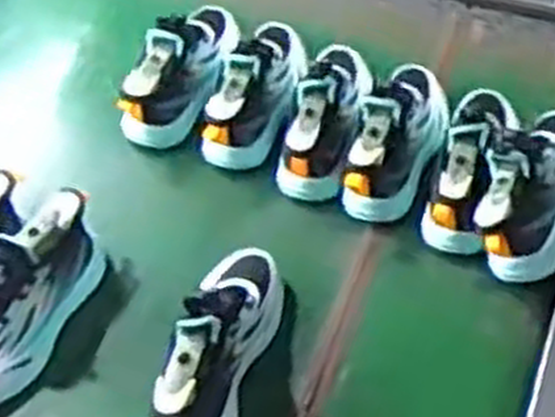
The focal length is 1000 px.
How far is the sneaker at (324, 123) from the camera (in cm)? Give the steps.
Edge pixels: (347, 46), (298, 201)
Actual span across the view ≈ 18.1 cm
Apparent span = √((347 − 298)² + (201 − 46)²) = 163 px
Depth = focal length × actual span / apparent span = 1000 × 18.1 / 163 = 111.0 cm
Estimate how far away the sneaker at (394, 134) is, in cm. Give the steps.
Edge pixels: (420, 64), (374, 224)
Actual span across the view ≈ 18.2 cm
Apparent span = √((420 − 374)² + (224 − 64)²) = 166 px
Depth = focal length × actual span / apparent span = 1000 × 18.2 / 166 = 109.6 cm
